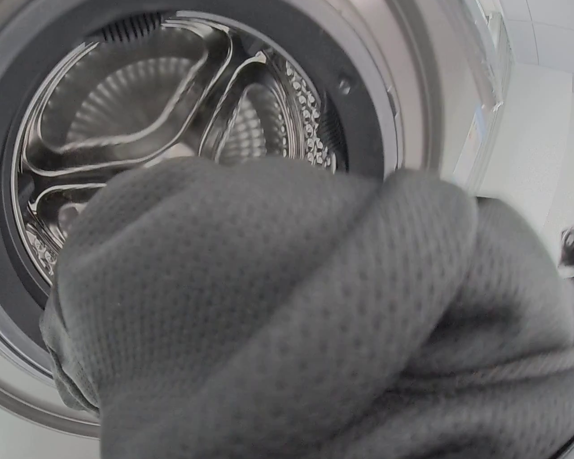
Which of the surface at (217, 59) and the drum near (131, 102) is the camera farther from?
the surface at (217, 59)

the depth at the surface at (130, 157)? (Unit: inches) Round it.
12 inches

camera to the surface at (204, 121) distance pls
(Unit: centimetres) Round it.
34 centimetres

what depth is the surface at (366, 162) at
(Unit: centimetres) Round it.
19 centimetres

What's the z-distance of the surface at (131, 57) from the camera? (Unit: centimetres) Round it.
26 centimetres

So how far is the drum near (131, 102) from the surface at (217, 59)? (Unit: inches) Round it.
6 inches

